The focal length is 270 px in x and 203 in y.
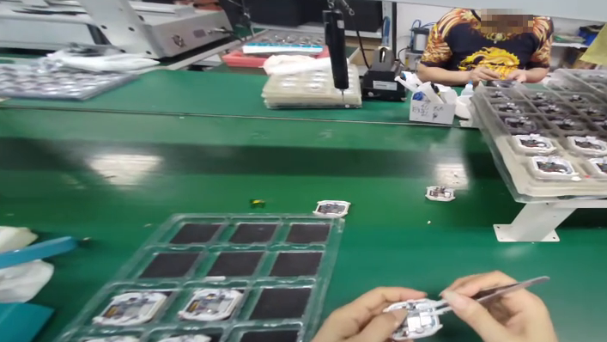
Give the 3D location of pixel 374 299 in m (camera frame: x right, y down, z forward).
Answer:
(0.060, 0.158, 0.251)

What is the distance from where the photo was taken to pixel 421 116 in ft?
2.094

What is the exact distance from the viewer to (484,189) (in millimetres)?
425

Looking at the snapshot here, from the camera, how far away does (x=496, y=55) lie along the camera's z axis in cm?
85.5

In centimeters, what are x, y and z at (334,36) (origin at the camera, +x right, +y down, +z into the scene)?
(5.8, -36.2, 59.2)

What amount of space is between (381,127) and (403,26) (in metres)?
2.218

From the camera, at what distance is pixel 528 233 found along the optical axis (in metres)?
0.297

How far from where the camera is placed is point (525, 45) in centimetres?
81.3

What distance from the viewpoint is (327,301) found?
34.1 centimetres

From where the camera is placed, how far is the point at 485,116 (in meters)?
0.338

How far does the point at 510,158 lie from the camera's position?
25.3 cm

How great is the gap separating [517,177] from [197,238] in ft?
1.722

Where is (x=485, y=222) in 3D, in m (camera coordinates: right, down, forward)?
(0.268, 0.110, 0.362)

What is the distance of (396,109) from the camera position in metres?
0.725
